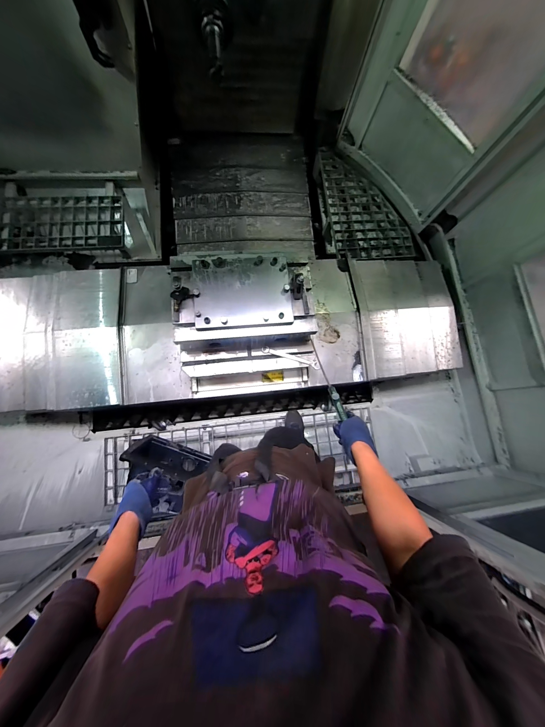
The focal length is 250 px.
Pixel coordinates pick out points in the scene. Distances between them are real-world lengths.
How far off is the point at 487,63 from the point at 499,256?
1.346 meters

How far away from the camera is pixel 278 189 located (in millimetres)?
1724

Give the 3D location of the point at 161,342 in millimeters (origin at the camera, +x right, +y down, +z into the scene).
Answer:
(-554, -106, 1268)

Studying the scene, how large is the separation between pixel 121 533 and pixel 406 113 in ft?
6.745

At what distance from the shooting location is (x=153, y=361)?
1.247 metres

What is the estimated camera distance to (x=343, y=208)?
1742mm

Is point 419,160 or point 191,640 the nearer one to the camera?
point 191,640

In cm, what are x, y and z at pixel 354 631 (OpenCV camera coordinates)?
(6.0, 19.6, 18.6)

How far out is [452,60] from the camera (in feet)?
5.750

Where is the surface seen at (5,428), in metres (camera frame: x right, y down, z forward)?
(-1.444, 0.353, 1.376)

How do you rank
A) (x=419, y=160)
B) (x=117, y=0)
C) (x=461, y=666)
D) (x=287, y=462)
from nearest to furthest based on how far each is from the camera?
(x=461, y=666) → (x=287, y=462) → (x=117, y=0) → (x=419, y=160)

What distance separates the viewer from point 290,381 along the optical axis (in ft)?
4.273

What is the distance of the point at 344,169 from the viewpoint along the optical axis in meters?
1.667

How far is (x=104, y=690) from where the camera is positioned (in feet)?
0.533

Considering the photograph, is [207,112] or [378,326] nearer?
[378,326]

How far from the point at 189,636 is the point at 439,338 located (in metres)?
1.565

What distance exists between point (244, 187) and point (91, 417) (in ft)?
5.770

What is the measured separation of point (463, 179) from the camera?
4.207 feet

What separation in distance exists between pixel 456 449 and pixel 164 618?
1780 millimetres

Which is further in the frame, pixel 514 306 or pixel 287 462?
pixel 514 306

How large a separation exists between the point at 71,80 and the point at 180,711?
247.1 centimetres

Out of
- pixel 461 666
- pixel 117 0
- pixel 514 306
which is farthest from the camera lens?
pixel 514 306

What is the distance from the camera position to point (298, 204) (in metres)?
1.722
